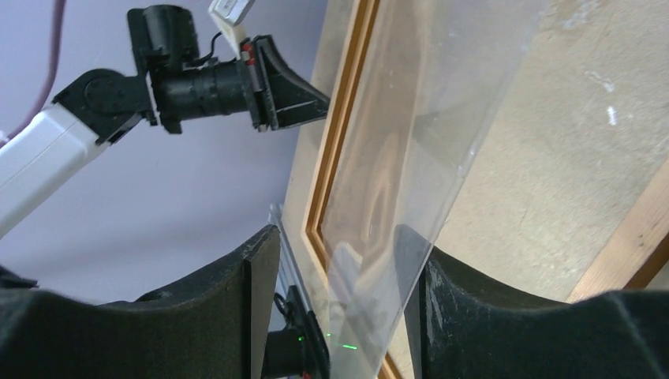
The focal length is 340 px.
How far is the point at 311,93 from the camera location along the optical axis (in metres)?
0.386

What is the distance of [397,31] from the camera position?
12.74 inches

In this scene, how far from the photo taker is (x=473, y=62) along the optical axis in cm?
23.7

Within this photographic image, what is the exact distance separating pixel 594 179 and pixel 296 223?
465 mm

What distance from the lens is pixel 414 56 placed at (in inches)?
11.73

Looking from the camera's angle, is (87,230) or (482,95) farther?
(87,230)

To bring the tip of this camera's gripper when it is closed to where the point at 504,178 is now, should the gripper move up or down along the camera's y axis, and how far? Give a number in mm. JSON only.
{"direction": "up", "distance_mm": 25}

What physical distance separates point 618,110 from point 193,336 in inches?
7.61

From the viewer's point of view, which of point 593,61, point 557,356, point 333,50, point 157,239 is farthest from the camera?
point 157,239

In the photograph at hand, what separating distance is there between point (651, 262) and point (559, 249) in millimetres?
39

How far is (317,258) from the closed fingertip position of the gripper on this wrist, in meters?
0.321

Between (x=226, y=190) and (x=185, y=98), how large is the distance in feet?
0.984

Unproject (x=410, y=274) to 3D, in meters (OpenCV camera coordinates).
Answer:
(0.024, 0.027, 0.117)

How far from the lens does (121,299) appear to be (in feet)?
2.293

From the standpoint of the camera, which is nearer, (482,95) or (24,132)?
(482,95)

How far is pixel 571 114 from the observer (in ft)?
0.577

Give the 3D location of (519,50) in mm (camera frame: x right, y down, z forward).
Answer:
(107, -87, 204)

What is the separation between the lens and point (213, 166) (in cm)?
61.2

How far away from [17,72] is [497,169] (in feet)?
1.926

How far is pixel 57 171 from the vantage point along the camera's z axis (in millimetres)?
340

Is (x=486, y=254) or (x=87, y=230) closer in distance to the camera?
(x=486, y=254)

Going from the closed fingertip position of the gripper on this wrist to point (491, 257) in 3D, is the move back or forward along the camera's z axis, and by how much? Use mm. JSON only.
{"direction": "forward", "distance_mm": 70}

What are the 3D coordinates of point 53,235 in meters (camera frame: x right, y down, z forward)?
(-0.490, 0.069, 0.576)

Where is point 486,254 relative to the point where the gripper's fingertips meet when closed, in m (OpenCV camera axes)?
(0.097, 0.024, 0.073)

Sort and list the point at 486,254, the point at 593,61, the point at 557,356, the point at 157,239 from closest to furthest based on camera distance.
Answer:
1. the point at 557,356
2. the point at 593,61
3. the point at 486,254
4. the point at 157,239

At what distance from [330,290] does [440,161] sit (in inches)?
9.78

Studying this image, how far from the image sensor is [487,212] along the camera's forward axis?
0.223 meters
